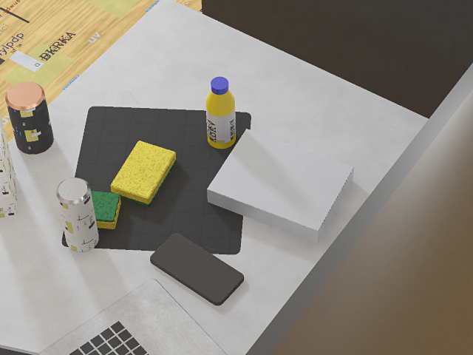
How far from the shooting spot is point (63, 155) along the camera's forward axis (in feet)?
6.582

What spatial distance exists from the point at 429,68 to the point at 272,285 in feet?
1.928

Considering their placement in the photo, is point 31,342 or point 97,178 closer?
point 31,342

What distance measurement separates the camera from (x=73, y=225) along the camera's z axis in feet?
5.948

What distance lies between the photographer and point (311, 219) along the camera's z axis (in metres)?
1.865

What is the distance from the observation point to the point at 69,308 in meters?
1.805

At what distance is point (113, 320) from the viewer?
5.826 ft

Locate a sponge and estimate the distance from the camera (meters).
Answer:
(143, 173), 1.946 meters

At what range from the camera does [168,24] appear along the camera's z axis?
7.262 ft

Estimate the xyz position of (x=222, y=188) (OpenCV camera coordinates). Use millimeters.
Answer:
(-24, 18, 1908)

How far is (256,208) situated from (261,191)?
0.035 metres

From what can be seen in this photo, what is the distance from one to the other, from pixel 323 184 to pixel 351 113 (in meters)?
0.205

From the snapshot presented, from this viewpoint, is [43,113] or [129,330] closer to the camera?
[129,330]

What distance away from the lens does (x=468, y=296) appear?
199.7cm

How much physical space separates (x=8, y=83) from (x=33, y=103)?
4.684ft

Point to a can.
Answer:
(77,214)

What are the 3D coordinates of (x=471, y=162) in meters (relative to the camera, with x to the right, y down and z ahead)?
(0.312, -0.020, 1.530)

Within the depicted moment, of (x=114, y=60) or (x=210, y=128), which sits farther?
(x=114, y=60)

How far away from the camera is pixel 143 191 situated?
1920 millimetres
